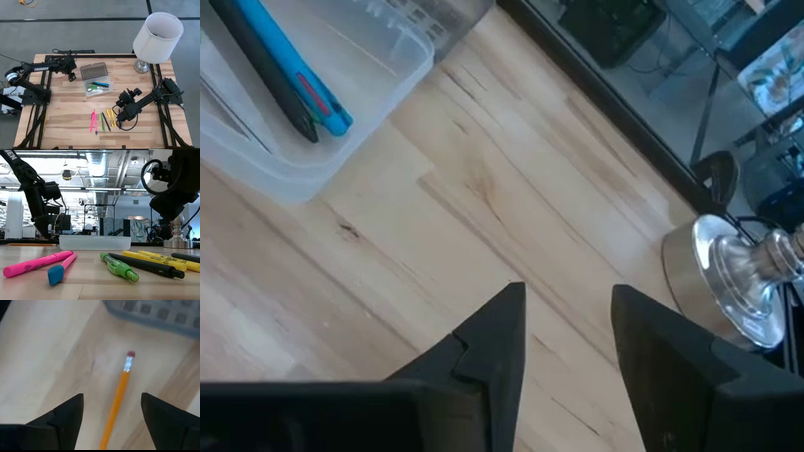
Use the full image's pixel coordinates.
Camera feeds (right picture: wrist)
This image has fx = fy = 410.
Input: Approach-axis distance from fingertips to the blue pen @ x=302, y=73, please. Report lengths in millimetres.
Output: 124 mm
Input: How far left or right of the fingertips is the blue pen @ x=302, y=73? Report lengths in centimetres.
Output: Left 12.8 cm
